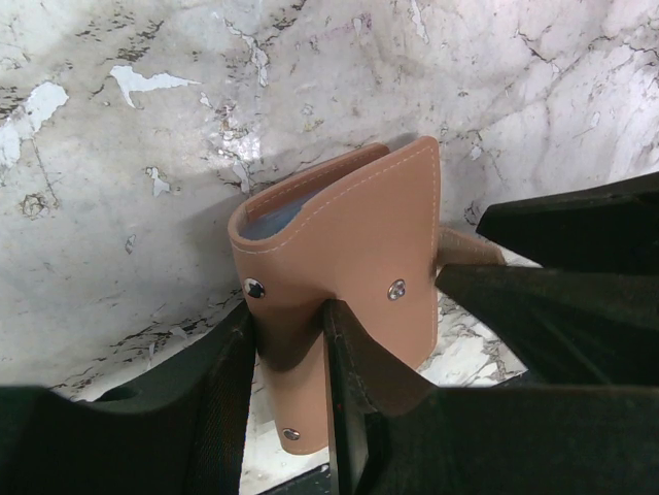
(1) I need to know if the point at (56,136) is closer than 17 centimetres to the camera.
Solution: Yes
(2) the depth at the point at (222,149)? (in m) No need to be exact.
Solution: 0.13 metres
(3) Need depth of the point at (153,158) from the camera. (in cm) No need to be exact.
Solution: 12 centimetres
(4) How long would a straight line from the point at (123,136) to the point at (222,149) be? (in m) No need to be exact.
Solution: 0.03 metres
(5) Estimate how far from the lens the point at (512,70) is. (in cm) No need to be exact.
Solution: 18 centimetres
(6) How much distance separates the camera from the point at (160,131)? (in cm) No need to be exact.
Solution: 12 centimetres
